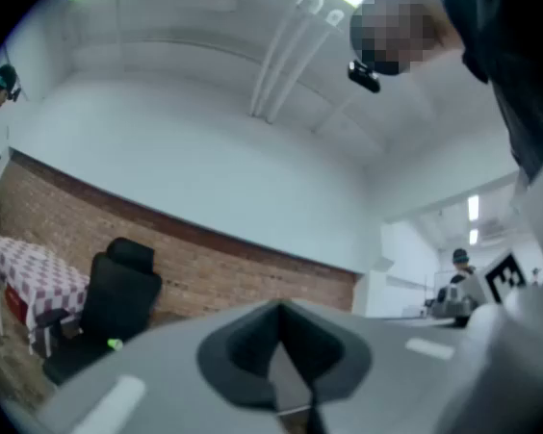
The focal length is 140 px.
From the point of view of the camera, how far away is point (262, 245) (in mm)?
1086

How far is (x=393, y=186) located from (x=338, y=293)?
151.6 cm

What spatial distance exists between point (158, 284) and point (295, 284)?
1.052 meters

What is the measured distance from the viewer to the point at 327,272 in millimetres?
1367

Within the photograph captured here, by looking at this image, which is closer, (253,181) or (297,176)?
(253,181)

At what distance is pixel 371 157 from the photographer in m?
1.882

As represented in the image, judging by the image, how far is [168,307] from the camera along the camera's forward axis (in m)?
0.773

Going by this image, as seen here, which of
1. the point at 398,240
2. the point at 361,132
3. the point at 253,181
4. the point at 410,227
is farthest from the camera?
the point at 410,227

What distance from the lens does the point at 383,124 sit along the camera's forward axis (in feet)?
4.893

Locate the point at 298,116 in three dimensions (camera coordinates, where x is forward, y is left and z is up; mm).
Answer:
(1645, -335, 1274)

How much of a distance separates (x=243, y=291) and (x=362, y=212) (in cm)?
168.3

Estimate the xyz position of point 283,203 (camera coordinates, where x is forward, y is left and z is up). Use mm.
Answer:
(1237, -102, 116)

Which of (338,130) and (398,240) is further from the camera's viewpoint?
(398,240)

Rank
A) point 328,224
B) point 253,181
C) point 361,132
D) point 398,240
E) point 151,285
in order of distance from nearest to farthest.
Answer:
point 151,285
point 253,181
point 328,224
point 361,132
point 398,240

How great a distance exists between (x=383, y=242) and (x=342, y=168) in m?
1.065

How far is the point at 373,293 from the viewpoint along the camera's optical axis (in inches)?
51.64

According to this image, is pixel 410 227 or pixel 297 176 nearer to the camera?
pixel 297 176

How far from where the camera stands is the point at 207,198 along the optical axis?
0.993 m

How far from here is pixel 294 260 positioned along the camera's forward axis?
4.122ft

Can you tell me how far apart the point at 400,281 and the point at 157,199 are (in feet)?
10.483

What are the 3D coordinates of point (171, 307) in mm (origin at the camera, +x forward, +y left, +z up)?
(783, 692, -607)

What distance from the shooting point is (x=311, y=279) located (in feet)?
4.169

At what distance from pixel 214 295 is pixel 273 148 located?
55.09 inches
